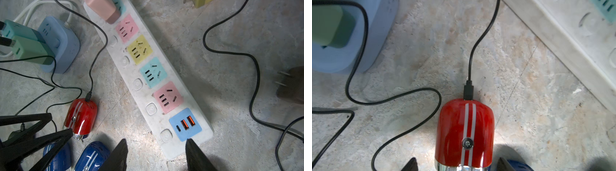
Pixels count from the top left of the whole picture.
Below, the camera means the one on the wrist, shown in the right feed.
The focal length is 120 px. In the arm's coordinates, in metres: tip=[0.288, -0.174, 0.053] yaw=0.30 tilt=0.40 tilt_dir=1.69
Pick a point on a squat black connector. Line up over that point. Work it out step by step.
Squat black connector: at (468, 91)
Going straight down, the gripper lands at: (456, 157)
Gap right in the picture: about 0.013 m
Gap up in the picture: about 0.049 m
Picture right, in the arm's axes = (cos(yaw), sin(yaw)) = (cos(0.30), sin(0.30)) = (0.955, 0.296)
Picture up, in the arm's axes = (-sin(yaw), cos(yaw)) = (-0.296, 0.955)
Move = gap right * picture right + gap up * picture up = 0.013 * (0.955, 0.296) + 0.049 * (-0.296, 0.955) = (-0.002, 0.051) m
Target = tip + move = (0.288, -0.174) + (-0.002, 0.051) = (0.286, -0.123) m
Length of the move = sqrt((-0.002)^2 + 0.051^2) = 0.051 m
Lined up before the move (within 0.02 m)? 0.051 >= 0.02, so no
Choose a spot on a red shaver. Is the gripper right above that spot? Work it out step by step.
Red shaver: at (464, 132)
Going straight down, the gripper lands at: (456, 157)
Gap right in the picture: about 0.007 m
Gap up in the picture: about 0.019 m
Picture right, in the arm's axes = (cos(yaw), sin(yaw)) = (cos(0.30), sin(0.30)) = (0.955, 0.296)
Picture up, in the arm's axes = (-sin(yaw), cos(yaw)) = (-0.296, 0.955)
Move = gap right * picture right + gap up * picture up = 0.007 * (0.955, 0.296) + 0.019 * (-0.296, 0.955) = (0.001, 0.020) m
Target = tip + move = (0.288, -0.174) + (0.001, 0.020) = (0.289, -0.154) m
Length of the move = sqrt(0.001^2 + 0.020^2) = 0.02002 m
Lined up (within 0.02 m)? 0.02002 >= 0.02, so no
